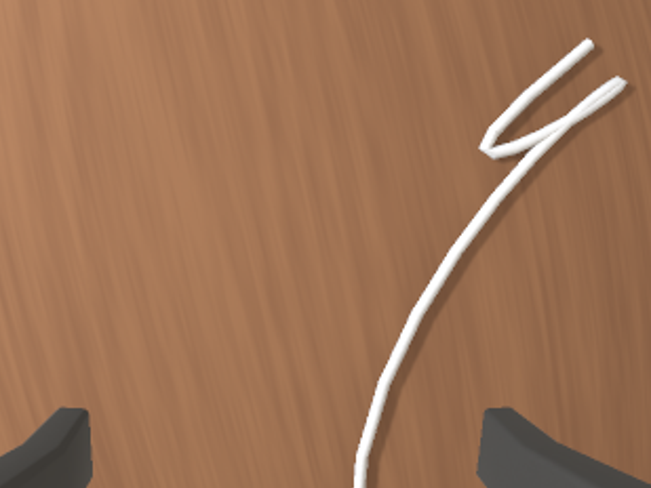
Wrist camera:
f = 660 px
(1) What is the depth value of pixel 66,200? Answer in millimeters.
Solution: 239 millimeters
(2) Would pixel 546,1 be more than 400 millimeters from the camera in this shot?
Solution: Nope
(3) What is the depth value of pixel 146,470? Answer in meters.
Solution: 0.253 meters
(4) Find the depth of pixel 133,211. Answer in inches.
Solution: 9.6 inches
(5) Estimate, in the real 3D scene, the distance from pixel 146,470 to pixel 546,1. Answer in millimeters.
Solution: 254 millimeters
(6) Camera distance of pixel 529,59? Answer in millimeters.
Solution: 256 millimeters
